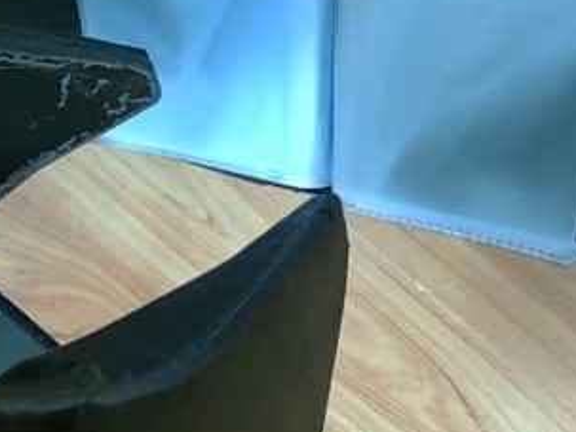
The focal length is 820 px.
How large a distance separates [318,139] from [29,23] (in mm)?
69

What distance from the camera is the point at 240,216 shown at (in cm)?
21.0

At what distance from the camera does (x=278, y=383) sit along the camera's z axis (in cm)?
10.6

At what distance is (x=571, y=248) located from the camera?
14.9 cm

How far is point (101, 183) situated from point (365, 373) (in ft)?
0.283

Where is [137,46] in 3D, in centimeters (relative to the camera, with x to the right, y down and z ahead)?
(-3.2, -3.8, 18.9)

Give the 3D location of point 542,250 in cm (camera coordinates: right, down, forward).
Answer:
(4.9, 0.7, 15.2)

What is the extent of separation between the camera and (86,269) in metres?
0.251

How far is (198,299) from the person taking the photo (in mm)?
102

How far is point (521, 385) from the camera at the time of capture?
0.606ft

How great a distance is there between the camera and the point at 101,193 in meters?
0.234

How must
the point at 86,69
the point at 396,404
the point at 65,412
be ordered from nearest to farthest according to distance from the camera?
the point at 65,412, the point at 86,69, the point at 396,404

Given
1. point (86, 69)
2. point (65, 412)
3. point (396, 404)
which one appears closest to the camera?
point (65, 412)

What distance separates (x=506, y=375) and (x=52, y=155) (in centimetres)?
10.8

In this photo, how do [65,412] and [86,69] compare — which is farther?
[86,69]

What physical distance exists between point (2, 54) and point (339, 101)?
0.060m

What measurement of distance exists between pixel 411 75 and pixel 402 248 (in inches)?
1.92

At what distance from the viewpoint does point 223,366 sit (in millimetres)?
86

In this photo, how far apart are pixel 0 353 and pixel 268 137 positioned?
14.7cm

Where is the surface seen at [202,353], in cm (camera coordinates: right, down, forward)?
(-0.8, 1.3, 8.5)

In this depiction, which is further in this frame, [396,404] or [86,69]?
[396,404]

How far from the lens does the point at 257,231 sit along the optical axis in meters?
0.210
